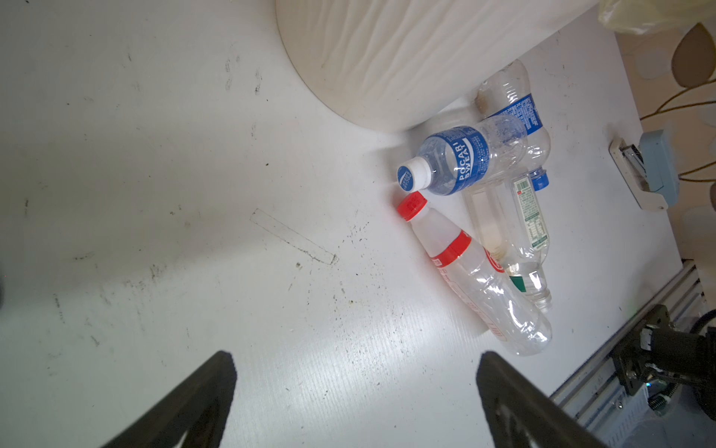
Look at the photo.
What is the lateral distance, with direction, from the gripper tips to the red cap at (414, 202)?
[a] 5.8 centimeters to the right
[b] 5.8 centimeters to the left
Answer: a
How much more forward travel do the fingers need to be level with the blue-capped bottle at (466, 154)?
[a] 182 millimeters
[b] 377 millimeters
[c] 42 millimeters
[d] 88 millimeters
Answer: a
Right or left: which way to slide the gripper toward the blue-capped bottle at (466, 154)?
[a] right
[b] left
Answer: a
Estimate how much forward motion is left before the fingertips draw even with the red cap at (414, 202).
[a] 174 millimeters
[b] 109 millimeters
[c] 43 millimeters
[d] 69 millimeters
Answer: a
